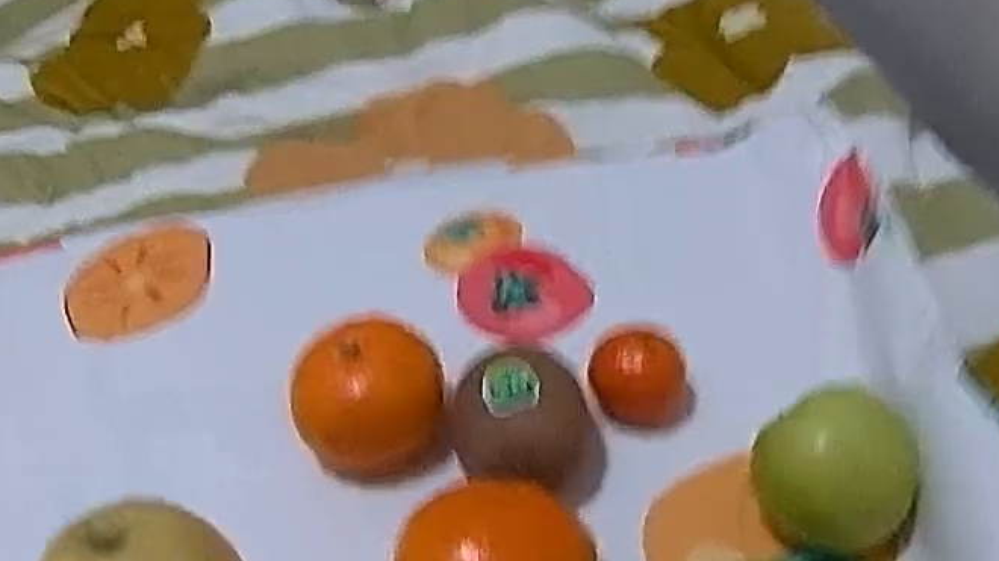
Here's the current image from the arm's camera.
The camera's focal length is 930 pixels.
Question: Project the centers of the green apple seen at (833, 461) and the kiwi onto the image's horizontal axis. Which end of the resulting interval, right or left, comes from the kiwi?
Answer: left

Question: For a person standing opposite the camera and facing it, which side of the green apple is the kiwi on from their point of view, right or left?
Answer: right

